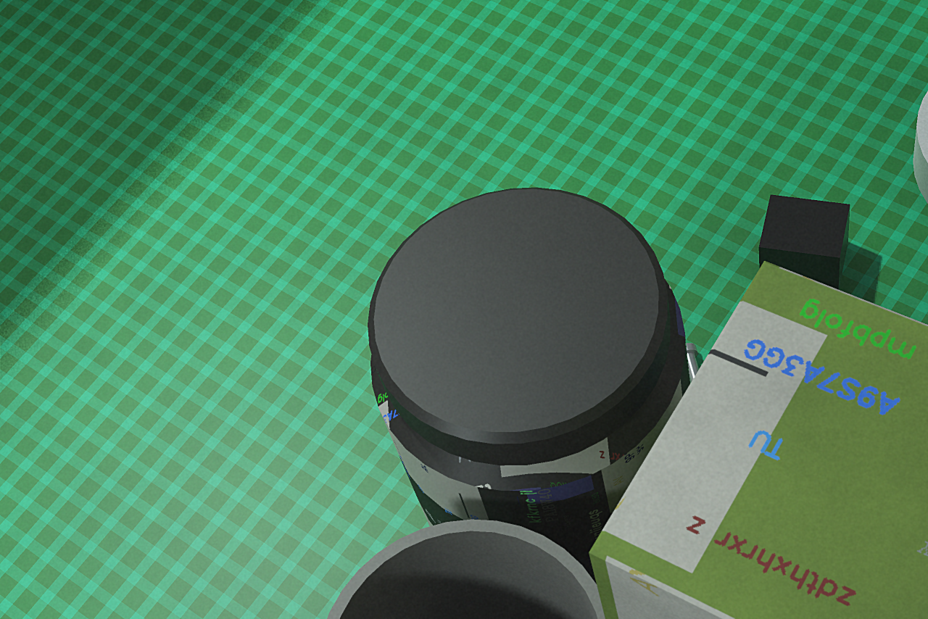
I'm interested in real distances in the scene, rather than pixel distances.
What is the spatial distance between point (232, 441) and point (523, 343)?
183 millimetres

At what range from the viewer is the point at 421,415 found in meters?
0.384

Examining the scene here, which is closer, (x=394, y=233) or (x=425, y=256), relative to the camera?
(x=425, y=256)

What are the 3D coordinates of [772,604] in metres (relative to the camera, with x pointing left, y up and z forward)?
(-0.056, -0.053, 0.295)

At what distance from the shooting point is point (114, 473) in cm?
54.5

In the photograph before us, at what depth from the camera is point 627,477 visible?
0.401 m

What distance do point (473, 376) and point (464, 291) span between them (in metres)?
0.024

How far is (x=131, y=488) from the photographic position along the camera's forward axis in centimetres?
54.1

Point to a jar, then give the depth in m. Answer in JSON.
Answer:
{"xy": [525, 361], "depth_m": 0.386}

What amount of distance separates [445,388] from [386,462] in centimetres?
14.9

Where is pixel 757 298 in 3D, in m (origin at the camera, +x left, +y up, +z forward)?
(-0.059, 0.002, 0.330)

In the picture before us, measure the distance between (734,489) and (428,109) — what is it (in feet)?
1.060

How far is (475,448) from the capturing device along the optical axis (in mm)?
382

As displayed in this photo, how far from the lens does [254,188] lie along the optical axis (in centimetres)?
60.0

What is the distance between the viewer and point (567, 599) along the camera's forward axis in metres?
0.401

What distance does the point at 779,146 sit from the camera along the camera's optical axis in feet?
1.874

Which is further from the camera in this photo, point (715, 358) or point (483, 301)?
point (483, 301)

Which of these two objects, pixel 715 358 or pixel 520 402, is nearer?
pixel 715 358
